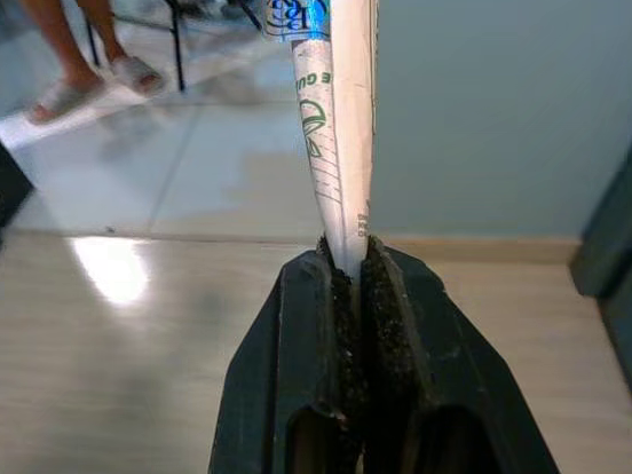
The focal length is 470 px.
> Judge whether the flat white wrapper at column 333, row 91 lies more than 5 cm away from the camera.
Yes
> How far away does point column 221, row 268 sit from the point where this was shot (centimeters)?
100.4
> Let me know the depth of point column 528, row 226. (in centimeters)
84.5
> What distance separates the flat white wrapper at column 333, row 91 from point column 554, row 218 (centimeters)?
84.2
